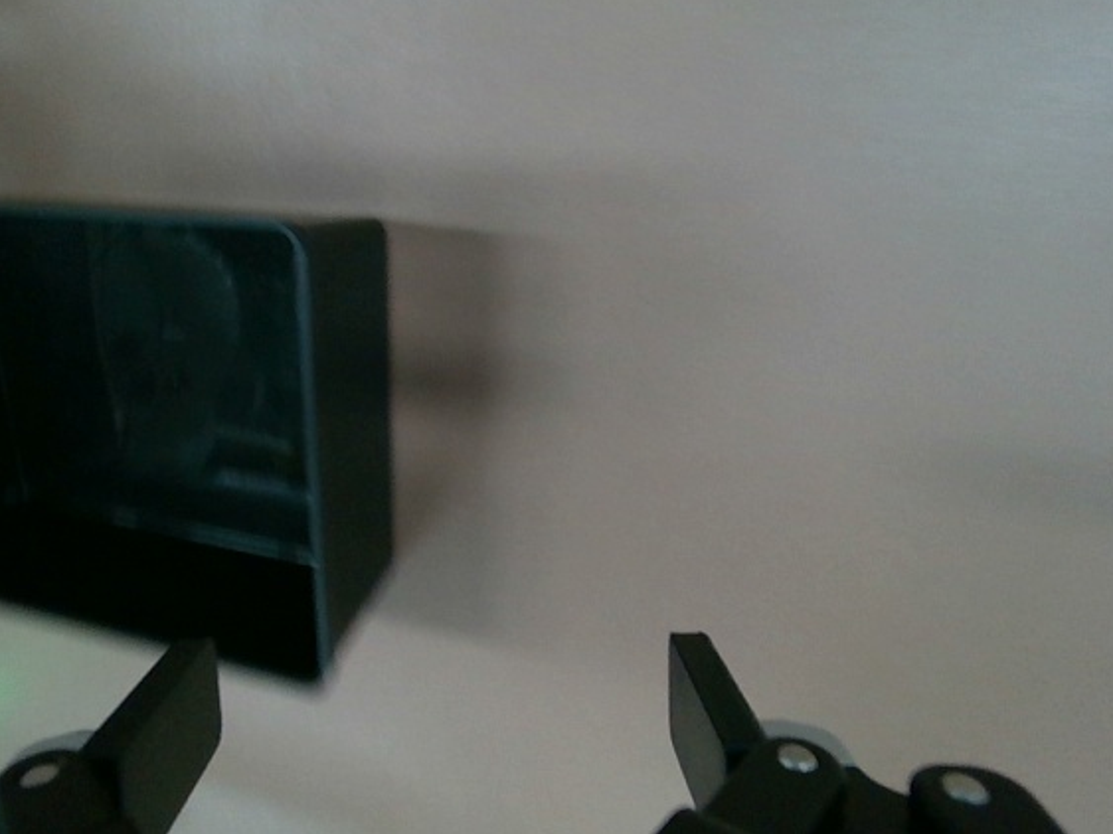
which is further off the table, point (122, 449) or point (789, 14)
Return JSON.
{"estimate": "point (122, 449)"}
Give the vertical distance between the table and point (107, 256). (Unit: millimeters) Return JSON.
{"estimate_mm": 20}
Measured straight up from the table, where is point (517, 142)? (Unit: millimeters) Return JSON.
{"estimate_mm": 0}
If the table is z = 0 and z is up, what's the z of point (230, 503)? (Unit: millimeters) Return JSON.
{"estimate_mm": 20}
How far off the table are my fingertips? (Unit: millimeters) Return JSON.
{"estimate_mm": 251}
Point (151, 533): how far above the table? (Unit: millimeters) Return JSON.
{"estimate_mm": 30}
